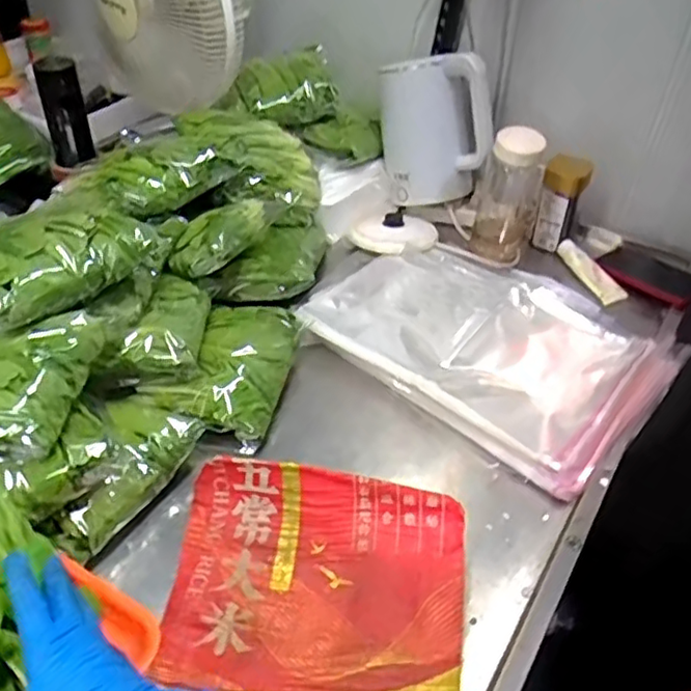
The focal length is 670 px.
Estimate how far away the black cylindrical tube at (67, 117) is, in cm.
118.4
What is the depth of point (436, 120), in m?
1.13
